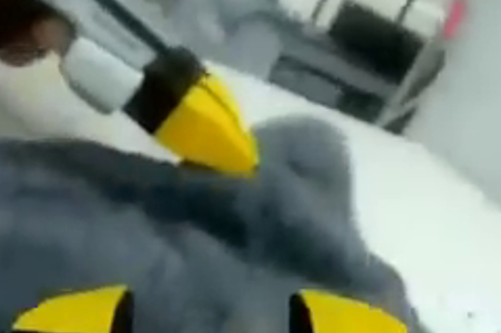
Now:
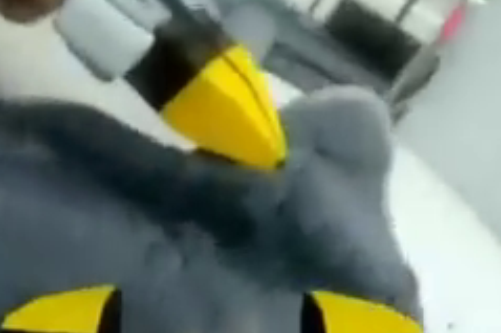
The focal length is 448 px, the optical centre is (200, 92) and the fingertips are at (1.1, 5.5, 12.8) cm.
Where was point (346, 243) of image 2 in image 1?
[322, 246]
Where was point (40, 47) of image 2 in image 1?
[44, 87]
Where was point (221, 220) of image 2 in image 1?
[217, 225]
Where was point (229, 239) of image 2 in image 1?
[228, 245]
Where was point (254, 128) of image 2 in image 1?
[234, 144]
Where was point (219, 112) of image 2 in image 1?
[202, 132]
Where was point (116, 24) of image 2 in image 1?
[111, 66]
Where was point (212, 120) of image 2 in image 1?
[198, 139]
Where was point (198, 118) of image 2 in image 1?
[185, 138]
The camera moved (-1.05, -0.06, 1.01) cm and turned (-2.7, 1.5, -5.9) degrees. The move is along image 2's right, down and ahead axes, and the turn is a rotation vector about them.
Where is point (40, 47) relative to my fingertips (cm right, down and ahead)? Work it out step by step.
Match in image 1: (44, 87)
Lens distortion: small
With the camera's turn undone = (44, 87) rotated by (2.7, -1.5, 5.9) degrees = (33, 49)
Shift in x = 33 - 40 = -7 px, too small to triangulate
Depth ≈ 33.9 cm
Right of the camera ≈ -12.7 cm
Down from the camera ≈ -3.6 cm
From the fingertips = (right, down, depth) - fingertips = (-12.7, -3.6, 33.9) - (1.1, 5.5, 12.8) = (-13.8, -9.1, 21.1) cm
Is that point where the fingertips would close? no
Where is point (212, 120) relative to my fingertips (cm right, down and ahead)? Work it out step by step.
Match in image 1: (198, 139)
Lens distortion: small
With the camera's turn undone = (198, 139) rotated by (2.7, -1.5, 5.9) degrees = (183, 117)
Shift in x = 183 - 212 = -29 px
Pixels from centre = 183 - 200 = -17 px
Depth = (focal length * move right - pixels from centre * move ahead) / shift = (448 * (-1.05) - (-17) * 1.01) / (-29) = (-470.4 - (-17.17)) / (-29) = -453.23 / (-29) = 15.6 cm
Right of the camera = (x - centre x) * depth / focal length = (212 - 200) * 15.6 / 448 = 0.4 cm
Down from the camera = (y - centre y) * depth / focal length = (120 - 92) * 15.6 / 448 = 1.0 cm
From the fingertips = (right, down, depth) - fingertips = (0.4, 1.0, 15.6) - (1.1, 5.5, 12.8) = (-0.7, -4.5, 2.8) cm
Is that point where the fingertips would close? no
